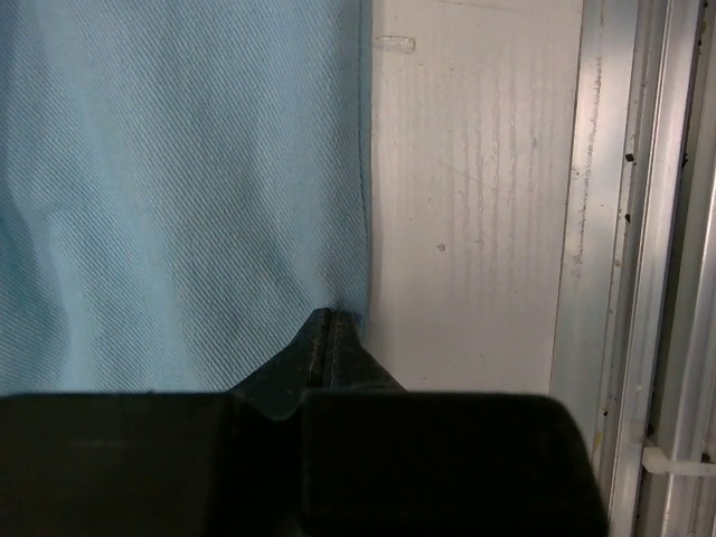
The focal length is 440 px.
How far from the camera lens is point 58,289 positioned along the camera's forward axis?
158mm

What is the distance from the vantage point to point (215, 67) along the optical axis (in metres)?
0.139

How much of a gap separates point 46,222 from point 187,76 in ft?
0.236

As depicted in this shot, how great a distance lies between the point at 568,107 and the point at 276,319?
0.119 metres

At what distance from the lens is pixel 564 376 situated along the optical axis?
0.157 meters

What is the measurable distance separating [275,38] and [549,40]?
0.282 feet

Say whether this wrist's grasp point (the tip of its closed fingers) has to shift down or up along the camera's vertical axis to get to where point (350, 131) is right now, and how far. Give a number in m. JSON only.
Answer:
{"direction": "up", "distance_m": 0.062}

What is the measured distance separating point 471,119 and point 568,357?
0.090 meters

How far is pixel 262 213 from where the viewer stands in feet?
0.482

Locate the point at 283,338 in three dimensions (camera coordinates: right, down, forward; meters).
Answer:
(-0.023, 0.023, 0.155)

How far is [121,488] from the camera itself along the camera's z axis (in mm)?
31

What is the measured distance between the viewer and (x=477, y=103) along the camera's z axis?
14.2 centimetres

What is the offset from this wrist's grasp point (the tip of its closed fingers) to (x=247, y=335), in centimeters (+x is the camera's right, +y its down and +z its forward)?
(-3.0, 0.5, 0.3)

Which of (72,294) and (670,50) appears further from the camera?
(72,294)

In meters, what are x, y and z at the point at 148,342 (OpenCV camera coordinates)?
(-0.073, 0.025, 0.158)

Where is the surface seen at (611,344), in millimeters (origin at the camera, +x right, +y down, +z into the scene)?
(93, 25, 154)

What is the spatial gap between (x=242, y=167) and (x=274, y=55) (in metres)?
0.036

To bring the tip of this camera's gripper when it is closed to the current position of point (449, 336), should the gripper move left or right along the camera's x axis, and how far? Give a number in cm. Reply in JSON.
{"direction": "right", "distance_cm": 4.1}

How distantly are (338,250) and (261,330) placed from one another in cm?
3.9

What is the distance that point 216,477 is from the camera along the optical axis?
37 mm

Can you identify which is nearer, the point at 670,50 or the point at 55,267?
the point at 670,50

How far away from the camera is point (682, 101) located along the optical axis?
0.137 metres

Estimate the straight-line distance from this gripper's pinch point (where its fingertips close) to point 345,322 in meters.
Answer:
0.019

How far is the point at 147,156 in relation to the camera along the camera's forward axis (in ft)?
0.469
